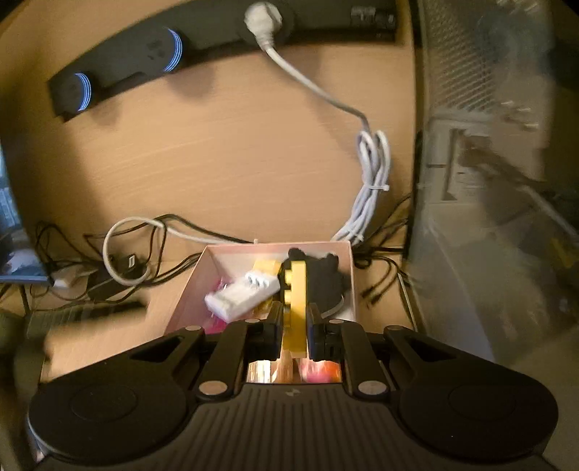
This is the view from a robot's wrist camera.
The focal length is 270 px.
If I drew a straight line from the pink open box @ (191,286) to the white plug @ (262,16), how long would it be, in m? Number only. 0.307
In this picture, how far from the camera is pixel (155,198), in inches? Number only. 13.9
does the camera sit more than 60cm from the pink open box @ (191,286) No
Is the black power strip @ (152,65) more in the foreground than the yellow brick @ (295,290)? No
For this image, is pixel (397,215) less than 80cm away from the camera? Yes
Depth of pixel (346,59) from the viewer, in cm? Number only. 22.8
